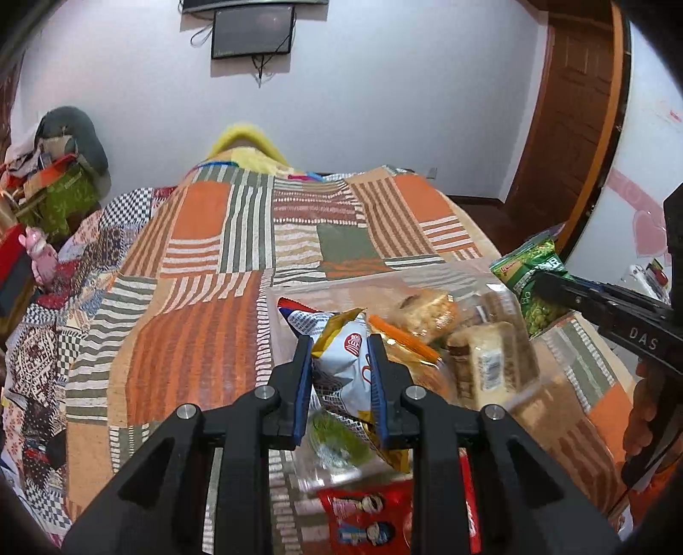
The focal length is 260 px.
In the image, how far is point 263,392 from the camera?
77 millimetres

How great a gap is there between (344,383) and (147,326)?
0.306m

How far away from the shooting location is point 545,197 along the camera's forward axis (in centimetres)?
151.2

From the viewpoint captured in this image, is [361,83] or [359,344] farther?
[361,83]

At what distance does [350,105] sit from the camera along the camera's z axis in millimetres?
1245

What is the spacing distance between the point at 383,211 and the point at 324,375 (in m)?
0.532

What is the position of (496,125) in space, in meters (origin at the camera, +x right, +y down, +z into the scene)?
(1.188, -1.153, 1.510)

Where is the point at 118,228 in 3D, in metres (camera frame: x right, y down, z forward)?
(-0.740, -0.158, 0.623)

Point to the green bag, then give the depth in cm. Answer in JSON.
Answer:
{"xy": [532, 310], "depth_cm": 15.6}

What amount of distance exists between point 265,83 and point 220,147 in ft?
1.390

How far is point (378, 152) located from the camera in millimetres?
1502

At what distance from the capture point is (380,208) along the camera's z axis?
597mm

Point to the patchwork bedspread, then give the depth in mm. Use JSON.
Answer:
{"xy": [205, 342], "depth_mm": 249}

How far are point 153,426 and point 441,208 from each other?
0.660 m

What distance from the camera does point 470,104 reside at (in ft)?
4.468

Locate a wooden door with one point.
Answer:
(568, 107)

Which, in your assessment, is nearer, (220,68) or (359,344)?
(359,344)

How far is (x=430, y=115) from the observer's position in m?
1.382

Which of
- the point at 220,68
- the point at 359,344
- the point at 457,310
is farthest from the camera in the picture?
the point at 220,68

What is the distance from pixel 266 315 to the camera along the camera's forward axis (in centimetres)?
29.3

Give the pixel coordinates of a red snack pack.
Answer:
(363, 521)

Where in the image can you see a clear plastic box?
(528, 383)
